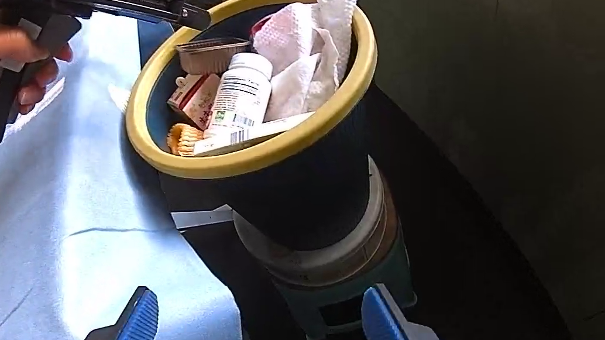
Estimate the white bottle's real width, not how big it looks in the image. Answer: 4.5 centimeters
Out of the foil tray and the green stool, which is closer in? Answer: The foil tray
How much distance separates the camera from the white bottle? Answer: 29.6 centimeters
